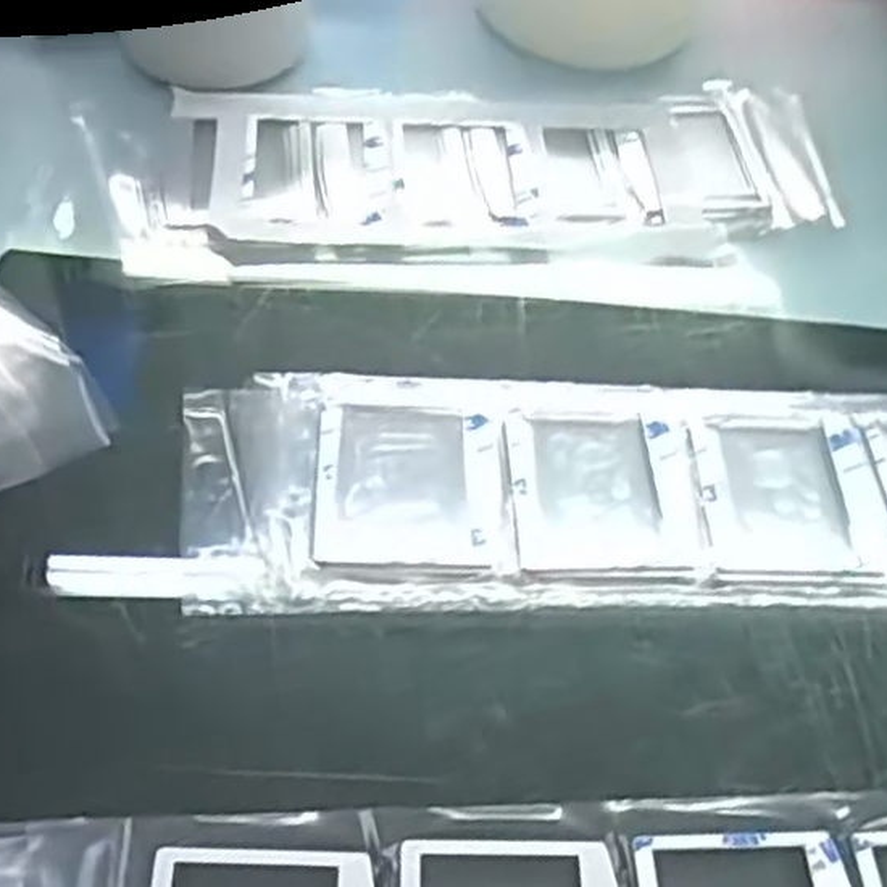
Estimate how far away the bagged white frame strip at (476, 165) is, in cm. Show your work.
Edge pixels: (109, 184), (828, 175)
Real size ≈ 30.9 cm
Size in the image = sqrt((828 - 109)^2 + (184 - 175)^2) = 719 px
Focal length ≈ 1030 px
Distance = focal length * real size / size in the image = 1030 * 30.9 / 719 = 44.3 cm
